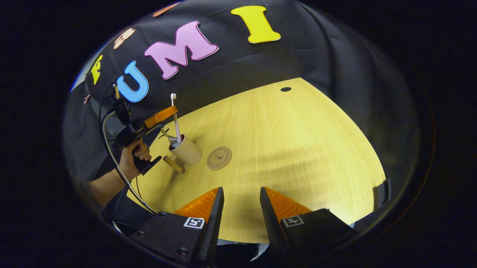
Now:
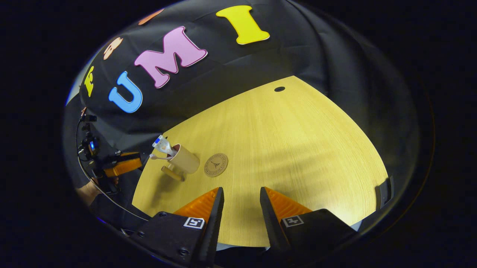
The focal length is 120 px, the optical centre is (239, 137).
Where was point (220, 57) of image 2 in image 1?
[230, 53]
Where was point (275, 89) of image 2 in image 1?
[281, 89]
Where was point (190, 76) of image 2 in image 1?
[199, 69]
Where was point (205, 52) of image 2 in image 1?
[216, 47]
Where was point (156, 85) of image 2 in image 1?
[164, 76]
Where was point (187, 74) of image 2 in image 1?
[196, 68]
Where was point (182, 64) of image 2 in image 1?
[192, 57]
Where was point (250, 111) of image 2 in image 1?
[256, 109]
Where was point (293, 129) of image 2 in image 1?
[298, 128]
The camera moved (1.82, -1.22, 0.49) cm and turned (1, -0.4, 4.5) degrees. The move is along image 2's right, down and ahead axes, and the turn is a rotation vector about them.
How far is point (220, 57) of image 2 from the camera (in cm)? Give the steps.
Match in image 1: (230, 53)
Lens distortion: too large to triangulate
Depth by eye ≈ 48.3 cm
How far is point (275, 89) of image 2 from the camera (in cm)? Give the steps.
Match in image 1: (281, 89)
Lens distortion: too large to triangulate
Depth by eye ≈ 55.7 cm
